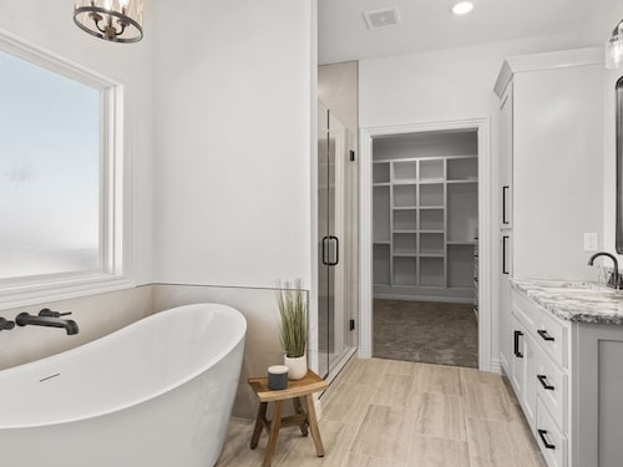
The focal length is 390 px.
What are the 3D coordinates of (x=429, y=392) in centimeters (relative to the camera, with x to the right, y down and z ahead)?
(86, 116, 285)

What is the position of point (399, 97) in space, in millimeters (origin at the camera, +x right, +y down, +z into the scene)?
(804, -1237, 3529)

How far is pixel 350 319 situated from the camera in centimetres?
357

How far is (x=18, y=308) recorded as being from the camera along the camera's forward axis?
2003mm

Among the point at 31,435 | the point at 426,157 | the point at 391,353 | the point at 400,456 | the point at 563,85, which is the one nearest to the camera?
the point at 31,435

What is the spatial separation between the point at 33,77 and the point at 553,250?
11.1 ft

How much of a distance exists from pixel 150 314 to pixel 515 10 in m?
3.40

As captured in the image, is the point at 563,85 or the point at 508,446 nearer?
the point at 508,446

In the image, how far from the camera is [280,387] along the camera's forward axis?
2009 millimetres

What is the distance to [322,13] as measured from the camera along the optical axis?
2922 millimetres

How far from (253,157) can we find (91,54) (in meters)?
1.12

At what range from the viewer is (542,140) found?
264 cm

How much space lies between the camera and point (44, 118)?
2.26 metres

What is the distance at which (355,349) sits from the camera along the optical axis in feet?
12.0

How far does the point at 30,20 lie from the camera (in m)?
2.07

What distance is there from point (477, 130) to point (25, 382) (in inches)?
136

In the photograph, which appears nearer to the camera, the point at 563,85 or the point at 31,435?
the point at 31,435

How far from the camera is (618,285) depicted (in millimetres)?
2215

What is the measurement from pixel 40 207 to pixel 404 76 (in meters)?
2.95

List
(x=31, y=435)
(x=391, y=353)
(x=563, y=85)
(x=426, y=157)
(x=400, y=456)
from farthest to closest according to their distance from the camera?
(x=426, y=157) > (x=391, y=353) > (x=563, y=85) > (x=400, y=456) > (x=31, y=435)

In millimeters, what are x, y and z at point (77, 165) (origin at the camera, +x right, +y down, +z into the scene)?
(-1417, -419, 2458)

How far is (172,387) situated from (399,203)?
5492 millimetres

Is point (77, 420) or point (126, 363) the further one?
point (126, 363)
